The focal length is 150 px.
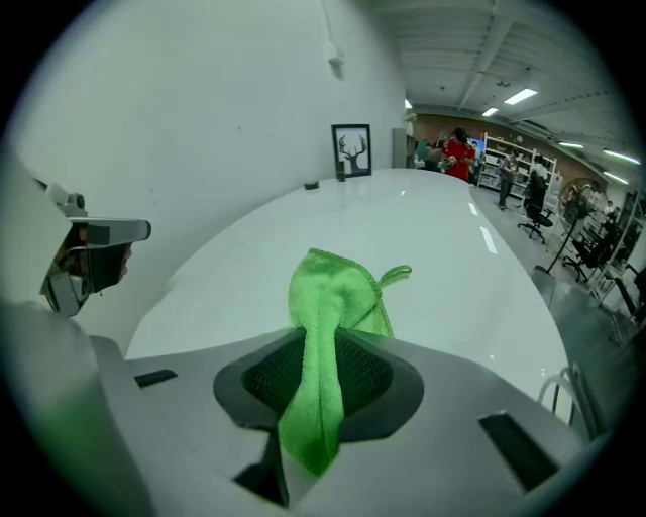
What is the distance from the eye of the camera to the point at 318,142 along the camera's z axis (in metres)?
0.517

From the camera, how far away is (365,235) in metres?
0.230

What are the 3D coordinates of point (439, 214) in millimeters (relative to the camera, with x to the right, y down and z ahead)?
(239, -87, 264)

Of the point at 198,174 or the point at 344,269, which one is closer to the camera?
the point at 344,269

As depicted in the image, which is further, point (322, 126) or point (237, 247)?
point (322, 126)

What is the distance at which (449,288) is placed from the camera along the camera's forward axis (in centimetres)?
13.5

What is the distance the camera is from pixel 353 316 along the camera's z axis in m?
0.114

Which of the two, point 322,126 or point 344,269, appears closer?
point 344,269

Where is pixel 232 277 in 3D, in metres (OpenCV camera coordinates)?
(-0.124, 0.028, 0.189)

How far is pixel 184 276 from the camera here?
203 mm

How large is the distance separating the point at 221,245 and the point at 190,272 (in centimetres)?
7.6

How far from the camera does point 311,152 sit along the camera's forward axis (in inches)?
19.89

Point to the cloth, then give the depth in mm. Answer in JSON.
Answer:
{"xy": [329, 302], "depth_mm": 114}

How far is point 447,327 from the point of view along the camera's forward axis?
10.5 cm

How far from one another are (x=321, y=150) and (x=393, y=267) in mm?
582

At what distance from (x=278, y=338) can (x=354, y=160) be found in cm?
63.1

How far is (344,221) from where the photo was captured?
0.273 m

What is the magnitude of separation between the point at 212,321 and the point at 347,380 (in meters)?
0.147
